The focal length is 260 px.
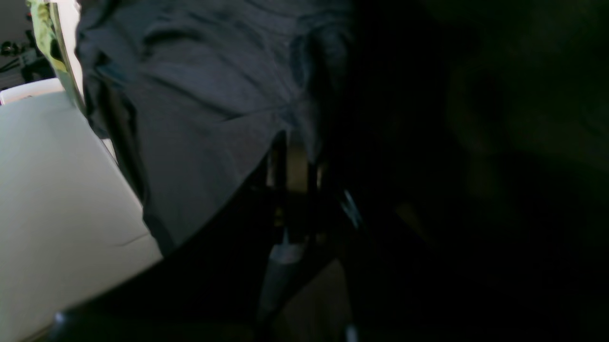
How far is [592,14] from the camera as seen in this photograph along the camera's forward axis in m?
0.068
